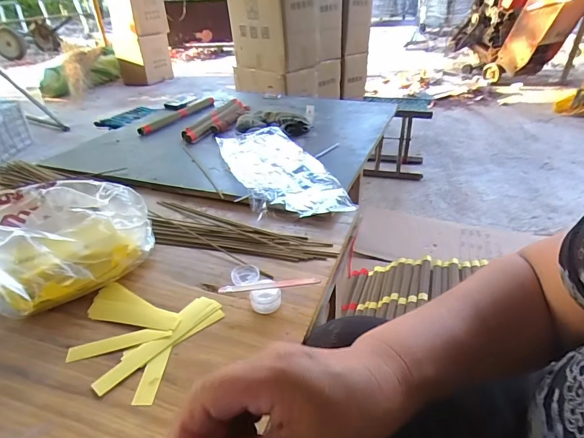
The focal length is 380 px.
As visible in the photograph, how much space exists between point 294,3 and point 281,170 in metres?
1.421

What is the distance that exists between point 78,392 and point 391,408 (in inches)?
12.68

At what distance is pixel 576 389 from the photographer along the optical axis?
8.03 inches

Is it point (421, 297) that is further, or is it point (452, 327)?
point (421, 297)

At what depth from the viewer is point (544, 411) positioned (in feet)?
0.728

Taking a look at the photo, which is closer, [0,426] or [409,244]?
[0,426]

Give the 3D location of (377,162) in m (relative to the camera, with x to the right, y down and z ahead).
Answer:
(0.388, -0.259, 1.718)

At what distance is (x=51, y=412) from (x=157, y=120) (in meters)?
0.868

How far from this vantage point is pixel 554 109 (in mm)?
2281

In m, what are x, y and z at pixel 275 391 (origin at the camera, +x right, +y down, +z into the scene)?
(-0.008, 0.082, 0.178)

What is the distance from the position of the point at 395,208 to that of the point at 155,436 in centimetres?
125.8

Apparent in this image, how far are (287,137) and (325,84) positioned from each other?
4.350 ft

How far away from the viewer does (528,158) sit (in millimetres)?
1817

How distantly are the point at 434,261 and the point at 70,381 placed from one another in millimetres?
827

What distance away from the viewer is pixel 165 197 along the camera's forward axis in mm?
707

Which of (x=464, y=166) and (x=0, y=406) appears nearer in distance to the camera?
(x=0, y=406)

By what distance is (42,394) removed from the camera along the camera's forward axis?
14.55 inches

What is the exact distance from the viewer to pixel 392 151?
5.923 ft

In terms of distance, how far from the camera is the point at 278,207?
2.043 feet

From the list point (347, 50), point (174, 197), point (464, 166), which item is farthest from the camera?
point (347, 50)

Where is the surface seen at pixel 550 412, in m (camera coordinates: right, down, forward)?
(0.148, 0.111, 0.216)

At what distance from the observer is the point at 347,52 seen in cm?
212.8

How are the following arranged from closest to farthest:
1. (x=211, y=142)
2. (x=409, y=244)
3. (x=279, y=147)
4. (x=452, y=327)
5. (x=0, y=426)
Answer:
(x=452, y=327)
(x=0, y=426)
(x=279, y=147)
(x=211, y=142)
(x=409, y=244)
